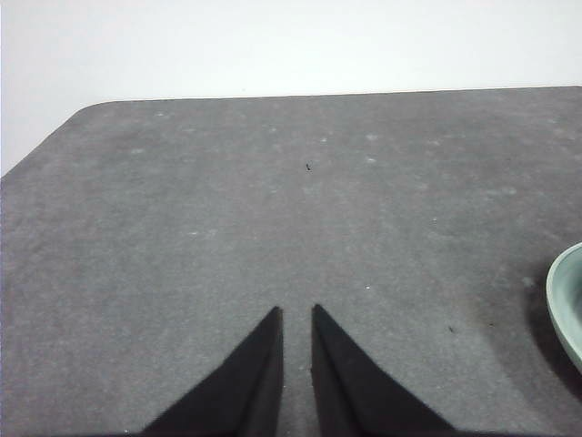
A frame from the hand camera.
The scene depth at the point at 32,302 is two hundred ninety-six millimetres.
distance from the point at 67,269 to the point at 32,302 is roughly thirty-seven millimetres
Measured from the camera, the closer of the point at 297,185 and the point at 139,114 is the point at 297,185.
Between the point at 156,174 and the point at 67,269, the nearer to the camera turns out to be the point at 67,269.
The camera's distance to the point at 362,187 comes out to four hundred thirty-four millimetres.
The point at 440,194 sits four hundred nineteen millimetres from the camera.
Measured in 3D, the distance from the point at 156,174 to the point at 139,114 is two hundred twenty-two millimetres.
